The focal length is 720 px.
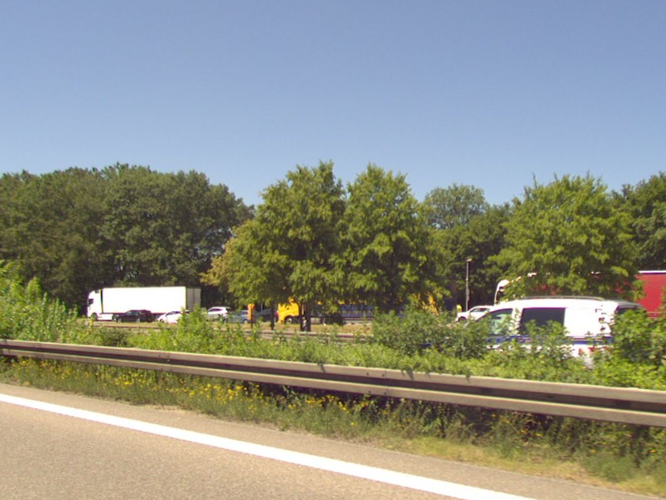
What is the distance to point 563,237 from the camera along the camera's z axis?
115 feet

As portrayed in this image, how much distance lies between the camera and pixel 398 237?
42756 millimetres

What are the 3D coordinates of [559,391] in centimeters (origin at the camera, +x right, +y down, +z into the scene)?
(204, 124, 634)

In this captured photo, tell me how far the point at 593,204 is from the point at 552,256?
3699mm

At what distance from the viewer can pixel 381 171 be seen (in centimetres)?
4630

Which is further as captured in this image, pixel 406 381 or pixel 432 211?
pixel 432 211

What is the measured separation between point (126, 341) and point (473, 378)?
824cm

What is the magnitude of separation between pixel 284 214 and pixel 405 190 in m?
7.94

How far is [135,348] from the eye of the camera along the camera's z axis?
1299 cm

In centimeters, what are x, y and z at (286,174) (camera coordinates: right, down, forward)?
(-285, -448, 4449)

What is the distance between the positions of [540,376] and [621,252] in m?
32.2

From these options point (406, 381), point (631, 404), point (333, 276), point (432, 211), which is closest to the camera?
point (631, 404)

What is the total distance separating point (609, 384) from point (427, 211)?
39.4 m

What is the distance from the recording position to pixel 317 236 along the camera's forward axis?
4231 centimetres

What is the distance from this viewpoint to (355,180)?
4582 centimetres

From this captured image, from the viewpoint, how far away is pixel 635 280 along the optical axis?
35.6m

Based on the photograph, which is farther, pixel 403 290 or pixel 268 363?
pixel 403 290

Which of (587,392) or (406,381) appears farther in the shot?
(406,381)

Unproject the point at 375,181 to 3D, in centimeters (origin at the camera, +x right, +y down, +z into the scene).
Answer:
(267, -408, 4479)

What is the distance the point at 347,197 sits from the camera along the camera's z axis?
46376 mm

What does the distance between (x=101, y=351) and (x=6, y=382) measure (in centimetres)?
258

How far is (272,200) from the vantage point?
4275cm

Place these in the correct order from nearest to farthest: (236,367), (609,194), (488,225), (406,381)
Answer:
(406,381)
(236,367)
(609,194)
(488,225)
